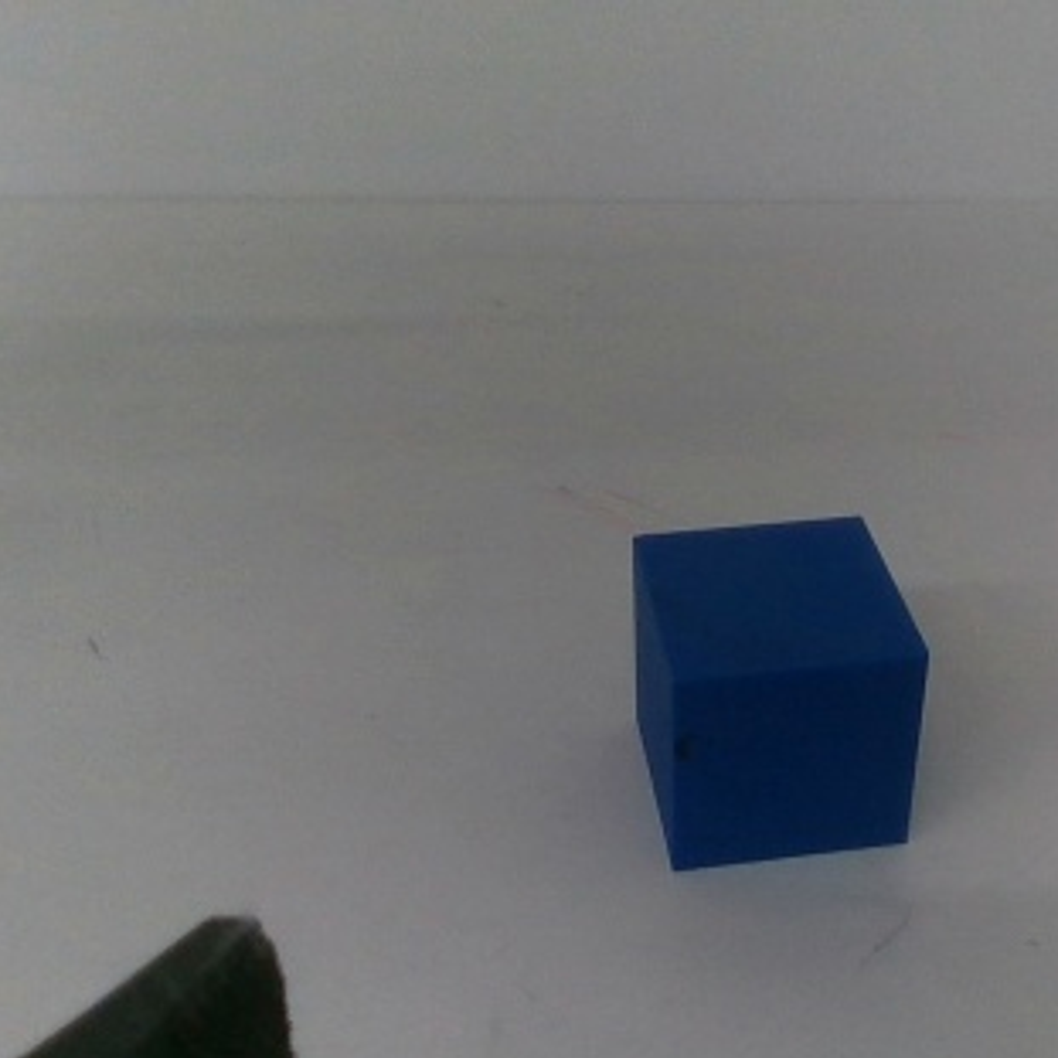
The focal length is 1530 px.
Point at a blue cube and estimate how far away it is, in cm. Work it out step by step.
Pixel: (784, 658)
Edges: (768, 524), (796, 853)
Span in pixels = √((796 - 768)² + (853 - 524)²) = 330 px
Actual span ≈ 6.8 cm
Distance = focal length · actual span / span in pixels = 1530 · 6.8 / 330 = 31.5 cm
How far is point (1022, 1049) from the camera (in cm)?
27.4
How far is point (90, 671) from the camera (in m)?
0.369
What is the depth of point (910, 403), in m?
0.481
